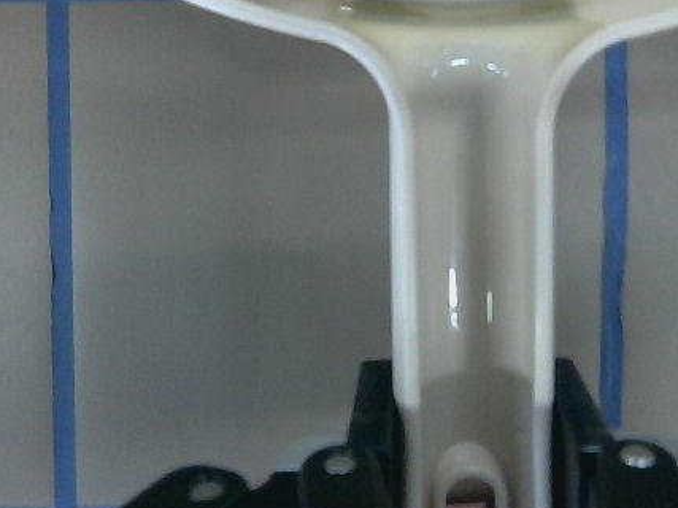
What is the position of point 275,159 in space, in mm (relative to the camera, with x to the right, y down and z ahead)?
(-26, -39, 309)

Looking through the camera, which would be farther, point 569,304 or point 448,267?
point 569,304

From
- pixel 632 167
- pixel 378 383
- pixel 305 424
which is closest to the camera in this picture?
pixel 378 383

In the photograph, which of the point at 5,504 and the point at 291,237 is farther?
the point at 5,504

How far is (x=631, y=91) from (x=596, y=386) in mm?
122

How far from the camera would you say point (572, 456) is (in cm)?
12.1

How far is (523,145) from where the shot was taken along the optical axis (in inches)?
5.46

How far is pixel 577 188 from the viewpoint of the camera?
0.965 ft

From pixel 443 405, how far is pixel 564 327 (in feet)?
0.548

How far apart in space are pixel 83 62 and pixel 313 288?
0.439 feet

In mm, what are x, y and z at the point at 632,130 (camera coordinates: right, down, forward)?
(119, -50, 290)

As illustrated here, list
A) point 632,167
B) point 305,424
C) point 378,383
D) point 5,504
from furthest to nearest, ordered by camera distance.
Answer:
point 5,504 > point 305,424 > point 632,167 > point 378,383

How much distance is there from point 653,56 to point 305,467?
0.248 metres

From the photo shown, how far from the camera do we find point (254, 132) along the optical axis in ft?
1.016

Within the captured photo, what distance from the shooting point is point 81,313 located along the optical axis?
324 millimetres

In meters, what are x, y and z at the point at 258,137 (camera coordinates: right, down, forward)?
(-0.033, -0.048, 0.310)

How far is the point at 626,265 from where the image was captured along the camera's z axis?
0.964ft

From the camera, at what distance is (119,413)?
1.065 feet

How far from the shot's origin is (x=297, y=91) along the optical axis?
1.006 feet

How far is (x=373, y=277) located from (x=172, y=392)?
9.7 centimetres

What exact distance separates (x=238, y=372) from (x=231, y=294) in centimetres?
3.3

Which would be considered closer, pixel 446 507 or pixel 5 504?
pixel 446 507

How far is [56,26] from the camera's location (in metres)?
0.318
